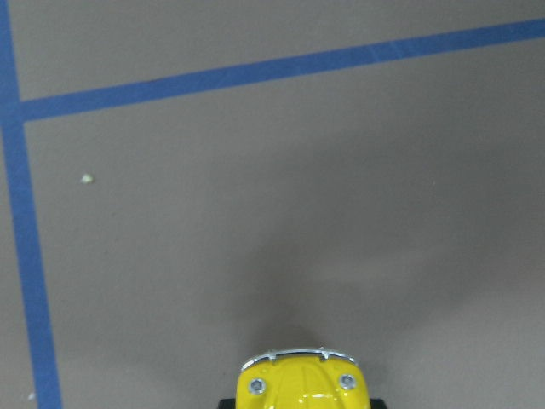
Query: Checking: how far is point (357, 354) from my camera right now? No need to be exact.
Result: 18cm
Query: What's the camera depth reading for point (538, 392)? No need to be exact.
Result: 18cm
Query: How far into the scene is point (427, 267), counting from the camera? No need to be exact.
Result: 18cm
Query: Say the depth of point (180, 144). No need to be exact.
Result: 18cm
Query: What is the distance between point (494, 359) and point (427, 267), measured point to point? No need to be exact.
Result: 5cm
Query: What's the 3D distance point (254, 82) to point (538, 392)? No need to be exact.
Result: 20cm
